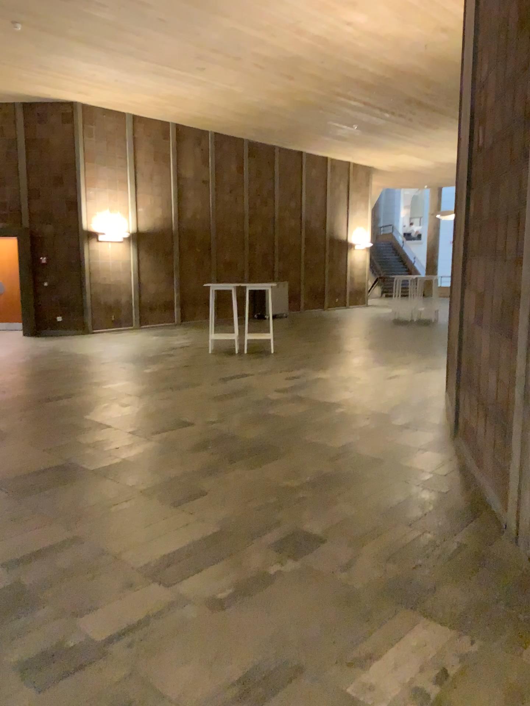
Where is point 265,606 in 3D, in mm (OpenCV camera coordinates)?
(-5, 1149, 2639)

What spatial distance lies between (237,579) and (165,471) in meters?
1.52

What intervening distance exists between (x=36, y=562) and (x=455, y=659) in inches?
80.7

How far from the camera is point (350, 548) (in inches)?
124

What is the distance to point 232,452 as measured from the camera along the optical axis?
4.66 metres

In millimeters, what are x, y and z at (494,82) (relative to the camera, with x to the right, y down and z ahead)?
(1411, -1661, 3641)

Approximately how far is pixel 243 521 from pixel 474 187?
8.67 ft

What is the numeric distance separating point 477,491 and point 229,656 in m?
2.25

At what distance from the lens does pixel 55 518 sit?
3516mm

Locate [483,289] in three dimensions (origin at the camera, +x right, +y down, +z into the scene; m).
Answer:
(1.50, -0.43, 4.08)

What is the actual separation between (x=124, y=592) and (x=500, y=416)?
245cm

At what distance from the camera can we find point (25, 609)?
2602 mm

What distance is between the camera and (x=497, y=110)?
12.2 ft

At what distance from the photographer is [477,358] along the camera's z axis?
419 centimetres

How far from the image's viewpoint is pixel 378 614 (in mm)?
2574

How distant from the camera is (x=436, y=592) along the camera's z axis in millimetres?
2742

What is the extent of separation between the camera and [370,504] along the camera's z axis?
12.2 feet

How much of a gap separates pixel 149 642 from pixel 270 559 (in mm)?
842
